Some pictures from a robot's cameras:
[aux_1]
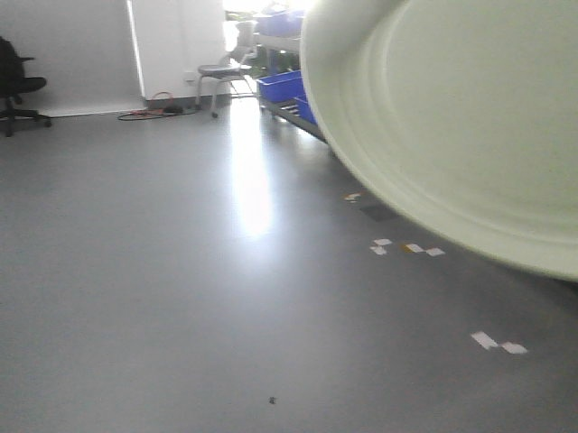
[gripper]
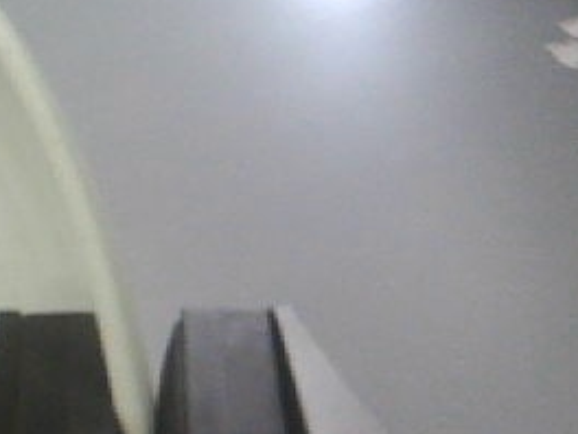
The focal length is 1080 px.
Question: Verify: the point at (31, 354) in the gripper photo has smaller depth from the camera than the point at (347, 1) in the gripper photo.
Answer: yes

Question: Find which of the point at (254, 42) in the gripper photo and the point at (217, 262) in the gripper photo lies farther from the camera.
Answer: point at (254, 42) in the gripper photo

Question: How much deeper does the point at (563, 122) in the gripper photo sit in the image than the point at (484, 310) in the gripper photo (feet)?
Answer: 0.8

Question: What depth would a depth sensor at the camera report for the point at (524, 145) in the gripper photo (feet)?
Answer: 5.5

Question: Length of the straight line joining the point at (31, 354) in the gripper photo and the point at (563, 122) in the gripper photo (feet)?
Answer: 5.4

